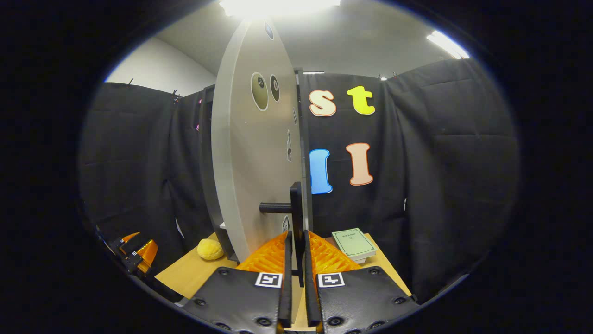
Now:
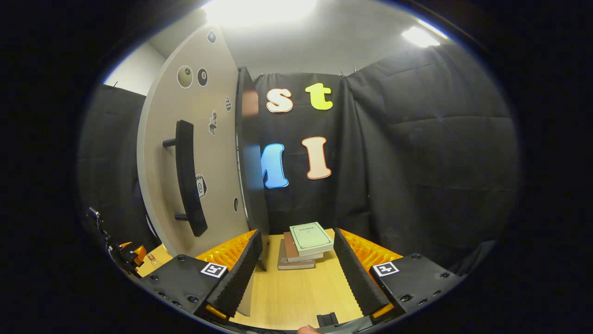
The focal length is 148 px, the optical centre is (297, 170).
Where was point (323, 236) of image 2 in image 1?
[366, 243]
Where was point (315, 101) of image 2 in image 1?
[358, 105]
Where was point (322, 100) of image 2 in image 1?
[364, 105]
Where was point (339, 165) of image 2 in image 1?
[380, 172]
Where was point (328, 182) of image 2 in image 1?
[369, 189]
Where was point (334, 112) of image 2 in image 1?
[376, 118]
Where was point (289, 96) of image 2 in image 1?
[331, 99]
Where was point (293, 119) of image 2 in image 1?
[337, 123]
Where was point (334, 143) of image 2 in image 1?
[376, 150]
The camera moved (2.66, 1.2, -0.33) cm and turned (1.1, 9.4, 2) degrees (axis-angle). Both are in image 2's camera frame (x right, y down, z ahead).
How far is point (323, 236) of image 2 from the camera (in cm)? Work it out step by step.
Match in image 1: (366, 243)
Lens distortion: too large to triangulate
Estimated depth ≈ 13.0 cm
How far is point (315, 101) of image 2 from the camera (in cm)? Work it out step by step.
Match in image 1: (358, 105)
Lens distortion: too large to triangulate
Estimated depth ≈ 20.0 cm
